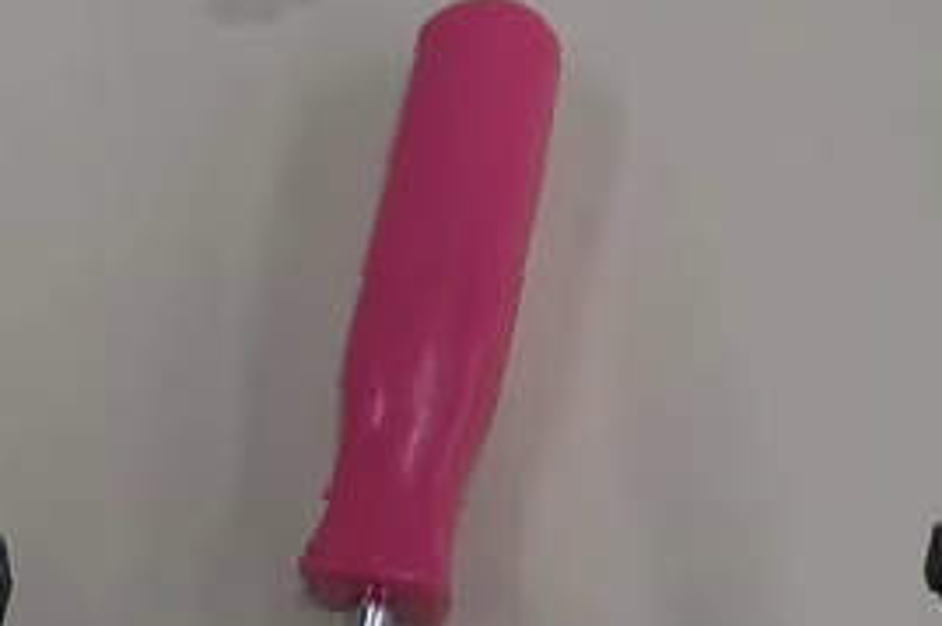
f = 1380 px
Q1. How far is the pink handle from me, looking through this camera (centimetres)? Roughly is fine.
A1. 16 cm

Q2. gripper aperture needed for the pink handle (centimetres)? Roughly is fine.
A2. 2 cm

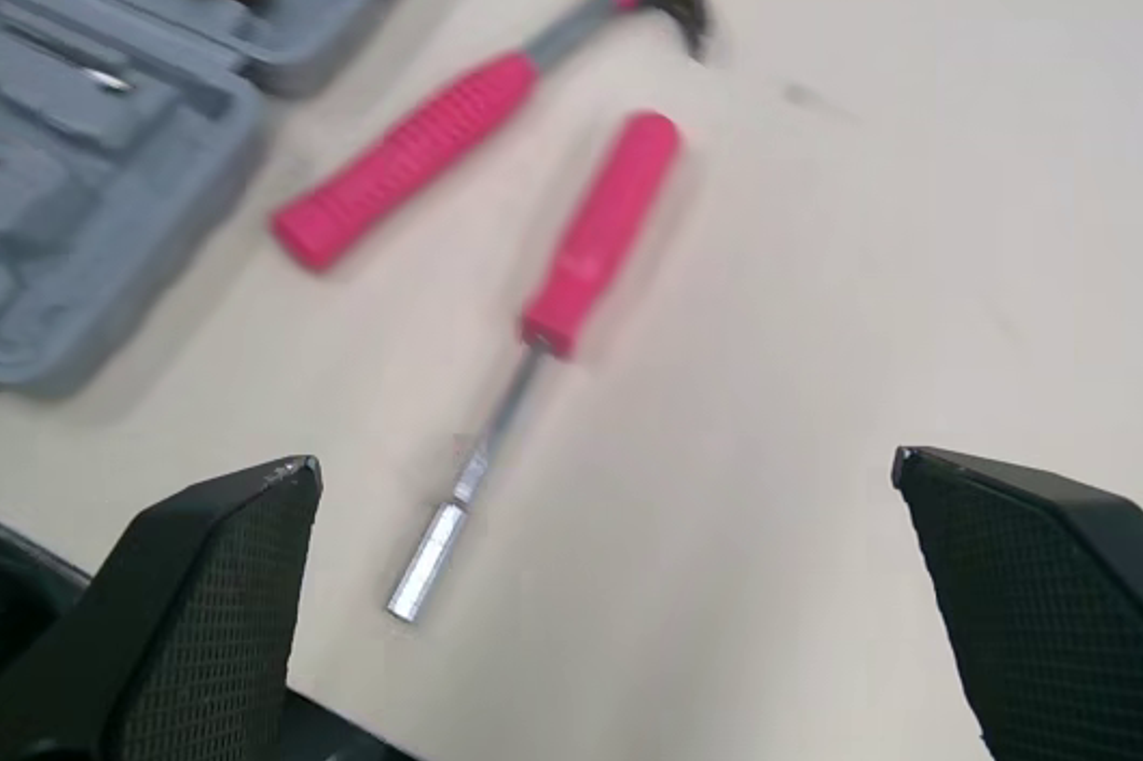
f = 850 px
Q3. How far is the screwdriver at (600, 236) from me, looking through this camera (centimetres)? Roughly is fine.
A3. 25 cm

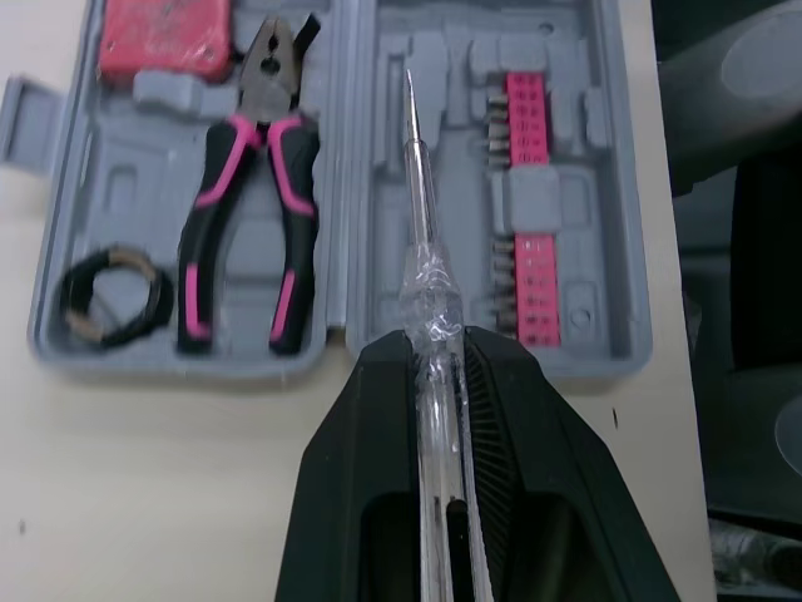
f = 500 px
Q4. How far is the black tape roll from me, looking through this camera (centimetres)? Roughly is fine.
A4. 19 cm

